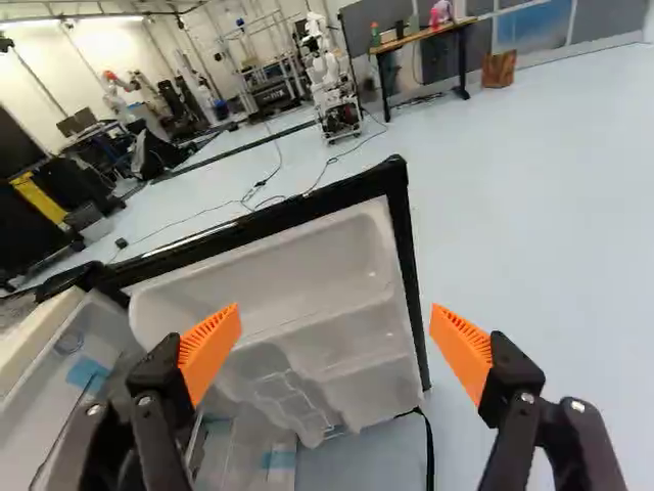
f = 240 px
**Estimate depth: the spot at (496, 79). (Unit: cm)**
270.1 centimetres

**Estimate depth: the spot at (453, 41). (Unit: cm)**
274.3 centimetres

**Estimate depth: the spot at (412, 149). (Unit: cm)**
227.4 centimetres

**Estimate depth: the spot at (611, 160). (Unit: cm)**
142.2 centimetres

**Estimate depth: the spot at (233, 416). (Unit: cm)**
65.6 centimetres

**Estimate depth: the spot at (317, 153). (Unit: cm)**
293.8 centimetres

